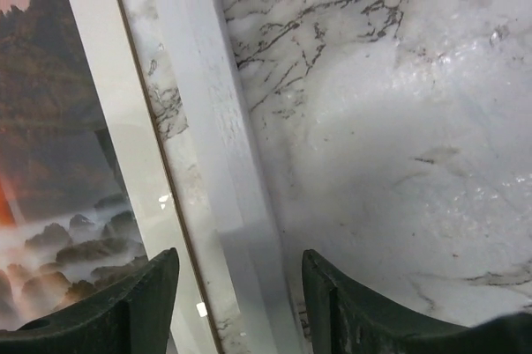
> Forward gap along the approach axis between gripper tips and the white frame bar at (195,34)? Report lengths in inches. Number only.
2.6
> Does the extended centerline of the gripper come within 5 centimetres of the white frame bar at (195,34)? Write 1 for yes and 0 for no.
0
